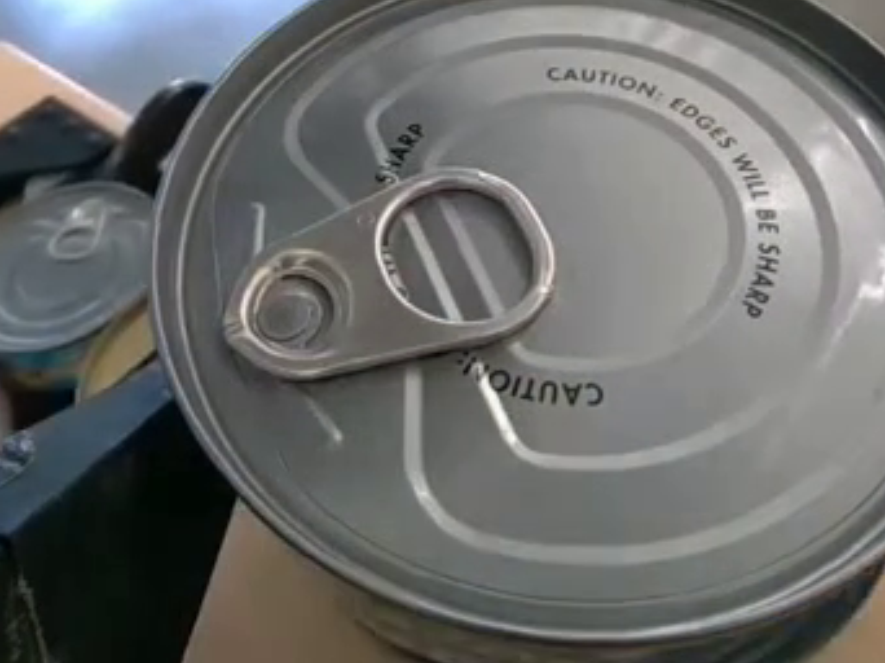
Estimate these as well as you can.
[request] Measure the sideways offset of the silver-topped tin at pixel [575, 286] from the jaws. Give it in millimetres. Format: JSON Count left as positive.
[reply] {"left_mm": 2}
[request] As viewed from the wrist camera, by how much is the silver-topped tin at pixel [575, 286] above or below the gripper's line (millimetres)? Format: JSON Use signs: + is down.
[reply] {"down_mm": -20}
[request] Give me the range from the camera to the silver-topped tin at pixel [575, 286]. Give it in millimetres. Format: JSON
[reply] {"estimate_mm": 86}
